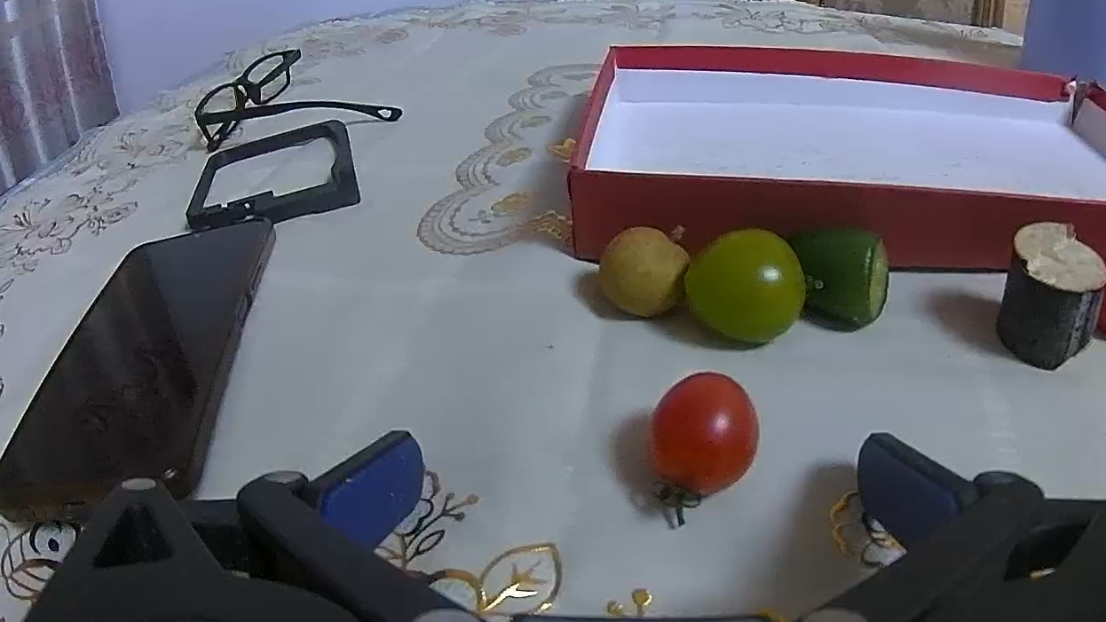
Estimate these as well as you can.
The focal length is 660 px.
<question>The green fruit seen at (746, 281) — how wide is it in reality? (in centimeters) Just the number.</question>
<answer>3.4</answer>
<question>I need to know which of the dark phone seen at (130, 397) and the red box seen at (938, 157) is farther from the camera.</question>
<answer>red box</answer>
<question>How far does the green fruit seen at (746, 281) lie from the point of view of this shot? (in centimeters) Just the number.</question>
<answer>18.6</answer>
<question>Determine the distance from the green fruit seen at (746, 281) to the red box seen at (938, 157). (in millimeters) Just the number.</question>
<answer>195</answer>
